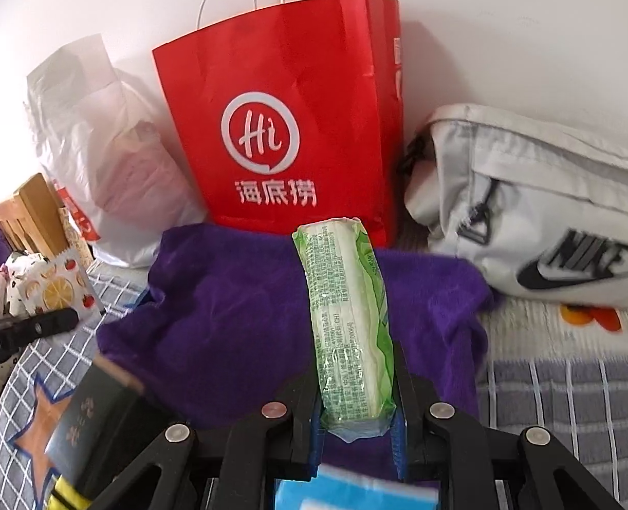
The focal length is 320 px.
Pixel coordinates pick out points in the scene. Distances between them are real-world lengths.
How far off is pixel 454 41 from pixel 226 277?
1.213 ft

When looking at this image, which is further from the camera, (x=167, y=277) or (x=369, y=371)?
(x=167, y=277)

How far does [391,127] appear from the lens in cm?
27.6

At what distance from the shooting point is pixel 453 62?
275 mm

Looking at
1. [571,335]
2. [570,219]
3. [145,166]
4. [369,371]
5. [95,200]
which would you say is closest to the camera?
[369,371]

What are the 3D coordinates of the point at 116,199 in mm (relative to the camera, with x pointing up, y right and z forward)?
(67, -237, 321)

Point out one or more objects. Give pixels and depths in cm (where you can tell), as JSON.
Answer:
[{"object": "white wall", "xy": [531, 12]}, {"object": "pale grey sling bag", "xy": [557, 207], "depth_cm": 20.6}, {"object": "green-and-white tissue pack", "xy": [348, 309], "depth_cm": 9.6}]

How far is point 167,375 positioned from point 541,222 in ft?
1.214

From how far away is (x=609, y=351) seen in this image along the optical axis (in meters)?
0.196

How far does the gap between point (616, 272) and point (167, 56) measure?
0.490 meters

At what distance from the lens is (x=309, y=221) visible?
0.328m

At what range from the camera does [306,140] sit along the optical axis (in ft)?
0.882

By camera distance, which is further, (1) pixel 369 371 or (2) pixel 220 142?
(2) pixel 220 142

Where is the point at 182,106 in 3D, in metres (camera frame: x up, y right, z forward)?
(0.155, -0.142, 0.286)

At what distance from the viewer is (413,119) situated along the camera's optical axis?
33.4cm

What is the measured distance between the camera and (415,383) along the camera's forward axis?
0.280 ft

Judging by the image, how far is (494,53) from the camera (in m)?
0.250
